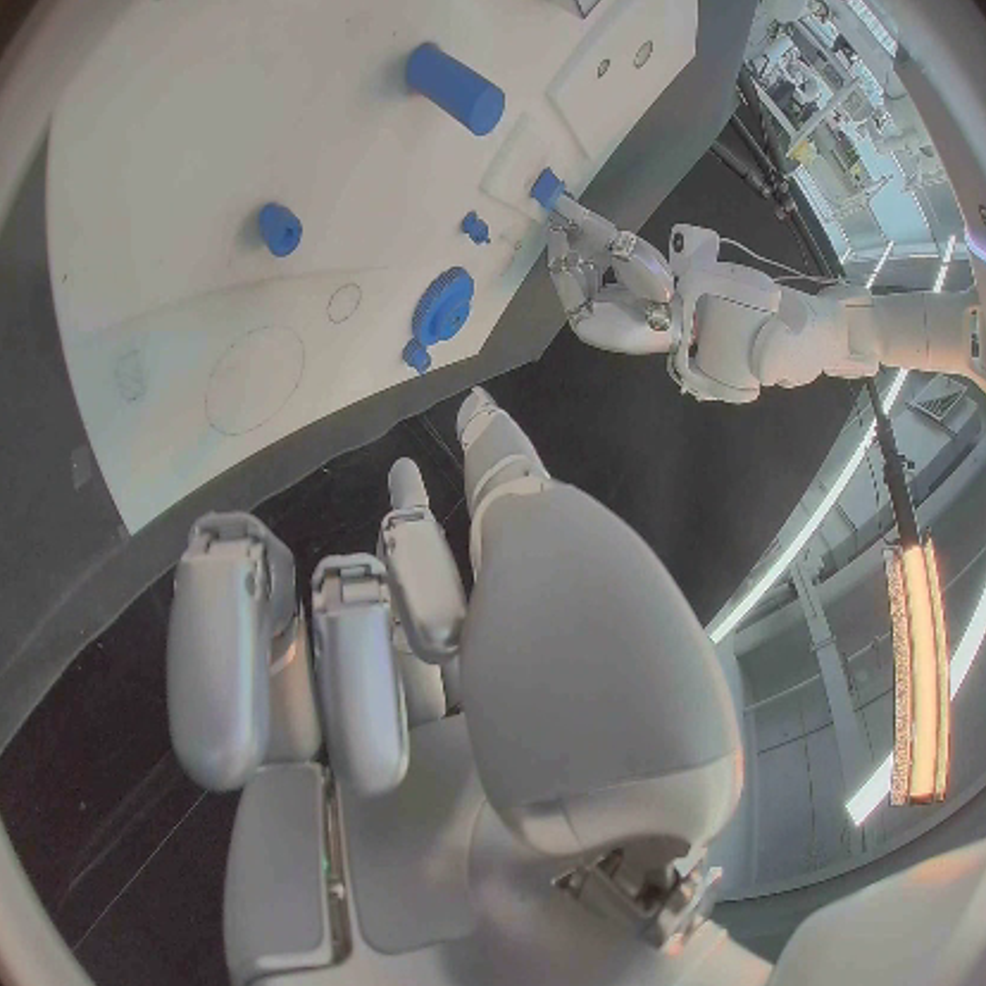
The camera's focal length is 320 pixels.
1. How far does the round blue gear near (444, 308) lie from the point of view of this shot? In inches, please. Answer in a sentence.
The depth is 9.1 inches.
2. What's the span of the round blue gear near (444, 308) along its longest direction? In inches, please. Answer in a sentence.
I make the round blue gear near (444, 308) about 2.3 inches.
